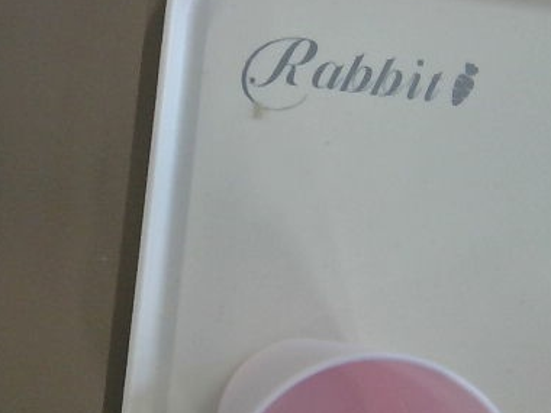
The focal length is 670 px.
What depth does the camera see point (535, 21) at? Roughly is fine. about 10 in
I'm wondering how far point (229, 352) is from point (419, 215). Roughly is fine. about 3 in
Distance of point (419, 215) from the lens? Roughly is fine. about 10 in
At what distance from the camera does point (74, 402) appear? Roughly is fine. about 9 in
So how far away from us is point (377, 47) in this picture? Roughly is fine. about 10 in
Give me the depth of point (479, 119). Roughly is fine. about 10 in
